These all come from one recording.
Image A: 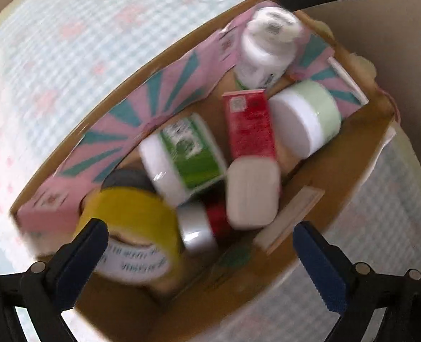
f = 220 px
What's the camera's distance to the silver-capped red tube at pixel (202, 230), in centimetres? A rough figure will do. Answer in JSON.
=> {"result_cm": 18}
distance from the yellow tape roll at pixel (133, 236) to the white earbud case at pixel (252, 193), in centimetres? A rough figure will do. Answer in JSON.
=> {"result_cm": 10}
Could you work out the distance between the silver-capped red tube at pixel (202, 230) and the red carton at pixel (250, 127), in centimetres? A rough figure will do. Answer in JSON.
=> {"result_cm": 10}
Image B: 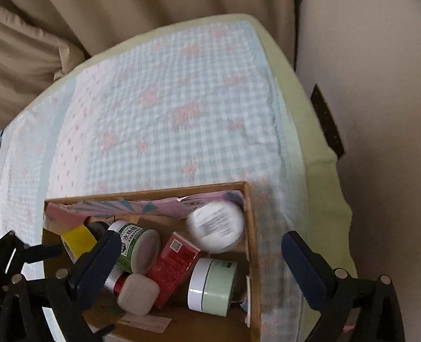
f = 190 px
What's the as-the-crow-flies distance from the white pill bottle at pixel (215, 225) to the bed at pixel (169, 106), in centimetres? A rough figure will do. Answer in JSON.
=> {"result_cm": 26}
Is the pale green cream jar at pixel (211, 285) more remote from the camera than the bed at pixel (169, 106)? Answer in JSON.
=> {"result": false}
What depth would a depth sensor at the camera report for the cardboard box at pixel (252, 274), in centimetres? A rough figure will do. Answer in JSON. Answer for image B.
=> {"result_cm": 14}
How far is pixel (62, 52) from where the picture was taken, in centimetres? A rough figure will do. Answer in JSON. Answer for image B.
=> {"result_cm": 45}
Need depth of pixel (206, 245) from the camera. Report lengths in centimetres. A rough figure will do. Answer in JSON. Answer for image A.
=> {"result_cm": 18}
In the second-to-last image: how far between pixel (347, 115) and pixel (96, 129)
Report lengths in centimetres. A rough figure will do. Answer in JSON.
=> {"result_cm": 23}
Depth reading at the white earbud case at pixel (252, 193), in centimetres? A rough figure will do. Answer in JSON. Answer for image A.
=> {"result_cm": 17}
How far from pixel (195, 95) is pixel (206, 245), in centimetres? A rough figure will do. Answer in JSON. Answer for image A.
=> {"result_cm": 14}
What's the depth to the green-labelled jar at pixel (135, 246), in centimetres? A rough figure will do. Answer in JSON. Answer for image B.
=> {"result_cm": 20}
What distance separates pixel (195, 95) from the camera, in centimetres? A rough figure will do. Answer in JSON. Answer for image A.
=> {"result_cm": 21}
